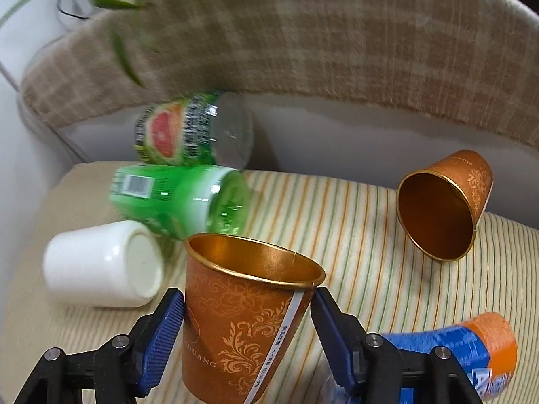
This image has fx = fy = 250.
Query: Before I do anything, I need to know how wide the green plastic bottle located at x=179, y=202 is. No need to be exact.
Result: about 5 cm
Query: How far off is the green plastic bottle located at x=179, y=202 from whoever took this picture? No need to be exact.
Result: about 17 cm
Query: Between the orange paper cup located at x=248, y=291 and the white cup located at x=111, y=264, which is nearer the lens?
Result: the orange paper cup
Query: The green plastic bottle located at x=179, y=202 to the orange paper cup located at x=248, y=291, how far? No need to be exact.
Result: about 10 cm
